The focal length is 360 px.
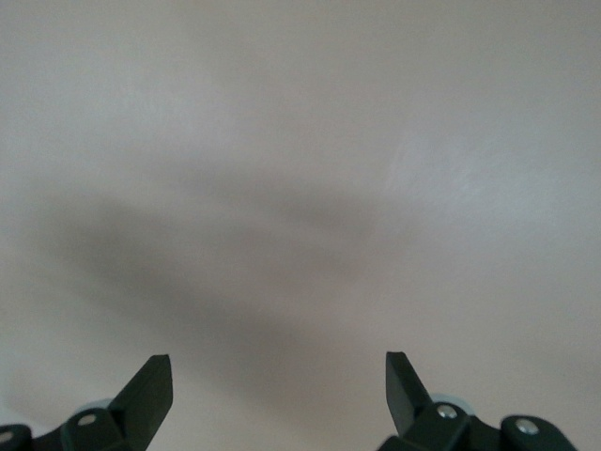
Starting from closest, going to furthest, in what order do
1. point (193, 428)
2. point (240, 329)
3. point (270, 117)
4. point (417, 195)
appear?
point (417, 195), point (270, 117), point (240, 329), point (193, 428)

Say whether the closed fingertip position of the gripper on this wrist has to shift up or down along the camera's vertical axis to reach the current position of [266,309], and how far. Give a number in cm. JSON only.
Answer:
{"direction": "down", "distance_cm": 5.6}

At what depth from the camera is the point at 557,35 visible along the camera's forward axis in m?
0.391

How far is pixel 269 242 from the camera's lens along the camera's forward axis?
0.499 metres

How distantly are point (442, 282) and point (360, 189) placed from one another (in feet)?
0.506

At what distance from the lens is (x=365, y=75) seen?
0.445 m

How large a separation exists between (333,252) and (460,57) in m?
0.276

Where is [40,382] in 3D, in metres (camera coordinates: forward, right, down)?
(0.625, -0.455, 0.271)

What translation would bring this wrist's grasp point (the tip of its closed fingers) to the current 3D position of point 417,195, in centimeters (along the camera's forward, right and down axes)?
(28.1, 15.1, -9.8)

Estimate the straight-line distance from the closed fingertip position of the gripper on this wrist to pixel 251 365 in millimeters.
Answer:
393

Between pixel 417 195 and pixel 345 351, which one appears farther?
pixel 345 351

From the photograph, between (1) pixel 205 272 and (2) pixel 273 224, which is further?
(1) pixel 205 272

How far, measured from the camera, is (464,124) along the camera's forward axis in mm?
423

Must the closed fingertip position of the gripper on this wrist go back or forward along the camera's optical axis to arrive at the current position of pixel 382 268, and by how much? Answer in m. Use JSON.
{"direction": "forward", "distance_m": 0.300}

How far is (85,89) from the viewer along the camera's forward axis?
0.544 metres

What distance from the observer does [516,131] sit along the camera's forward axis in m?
0.411

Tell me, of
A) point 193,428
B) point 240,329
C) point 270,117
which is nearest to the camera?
point 270,117

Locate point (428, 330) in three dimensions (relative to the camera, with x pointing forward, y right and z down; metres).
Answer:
(0.458, 0.159, 0.131)

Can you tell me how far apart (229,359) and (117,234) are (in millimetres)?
256

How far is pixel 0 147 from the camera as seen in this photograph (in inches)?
23.35

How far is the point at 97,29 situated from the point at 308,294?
493 mm

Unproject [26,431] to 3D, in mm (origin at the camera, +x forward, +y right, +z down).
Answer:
(102, -78, 58)

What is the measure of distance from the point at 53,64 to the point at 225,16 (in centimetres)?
29.2

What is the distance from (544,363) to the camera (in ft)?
1.408

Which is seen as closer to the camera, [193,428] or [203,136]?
[203,136]

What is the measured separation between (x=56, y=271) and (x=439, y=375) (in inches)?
23.78

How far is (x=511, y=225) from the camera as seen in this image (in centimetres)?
42.3
